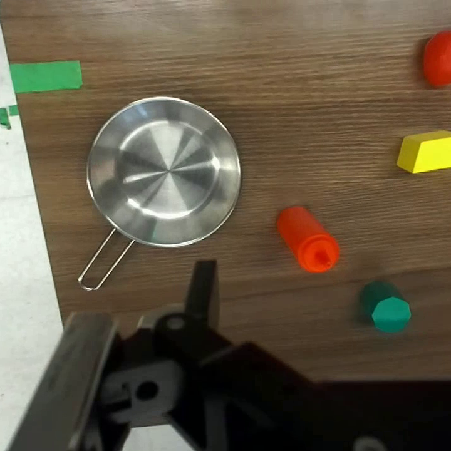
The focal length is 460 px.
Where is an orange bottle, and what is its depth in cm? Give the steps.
Position in the image: (311, 243)
Edges: (292, 253), (320, 226)
Apparent size = √((320 - 292)² + (253 - 226)²) = 39 px
True size ≈ 3.5 cm
Distance = focal length · true size / apparent size = 460 · 3.5 / 39 = 41.3 cm
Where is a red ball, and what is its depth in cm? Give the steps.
Position in the image: (450, 51)
Edges: (450, 31), (450, 83)
Apparent size = 83 - 31 = 52 px
True size ≈ 4.4 cm
Distance = focal length · true size / apparent size = 460 · 4.4 / 52 = 38.9 cm
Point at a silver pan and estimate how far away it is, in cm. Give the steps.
Position in the image: (163, 161)
Edges: (111, 118), (172, 247)
Apparent size = √((172 - 111)² + (247 - 118)²) = 143 px
True size ≈ 13.1 cm
Distance = focal length · true size / apparent size = 460 · 13.1 / 143 = 42.1 cm
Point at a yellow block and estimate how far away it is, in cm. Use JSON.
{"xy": [430, 149], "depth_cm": 42.0}
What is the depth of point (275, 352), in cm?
51.2
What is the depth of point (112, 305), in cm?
47.8
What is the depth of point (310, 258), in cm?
38.6
